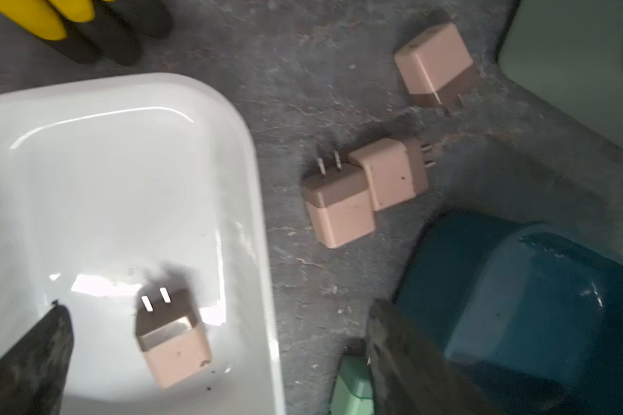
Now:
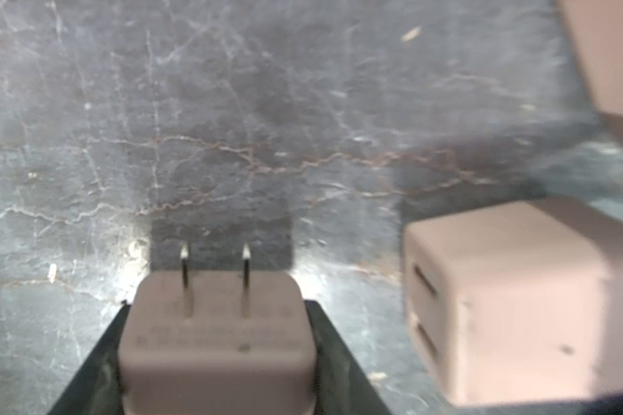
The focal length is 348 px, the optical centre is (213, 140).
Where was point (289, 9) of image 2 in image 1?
[313, 61]
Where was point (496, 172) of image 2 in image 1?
[381, 122]
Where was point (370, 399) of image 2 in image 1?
on the gripper
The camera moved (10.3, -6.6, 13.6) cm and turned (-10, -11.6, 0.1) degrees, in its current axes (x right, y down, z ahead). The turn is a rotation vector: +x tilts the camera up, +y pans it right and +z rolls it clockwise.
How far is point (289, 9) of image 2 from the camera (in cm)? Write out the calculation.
In image 1: (313, 61)
Lens distortion: small, but non-square pixels can throw off triangulation
Depth: about 8.6 cm
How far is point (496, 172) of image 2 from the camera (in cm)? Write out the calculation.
In image 1: (381, 122)
Lens distortion: small
Corrected for the turn = (381, 122) rotated by (10, 11.6, -0.1) degrees = (485, 53)
Shift in y = 53 - 172 = -119 px
Pixels from centre = 53 - 140 = -87 px
Depth = (focal length * move down - pixels from centre * move ahead) / shift = (348 * (-6.6) - (-87) * 13.6) / (-119) = (-2296.8 - (-1183.2)) / (-119) = -1113.6 / (-119) = 9.4 cm
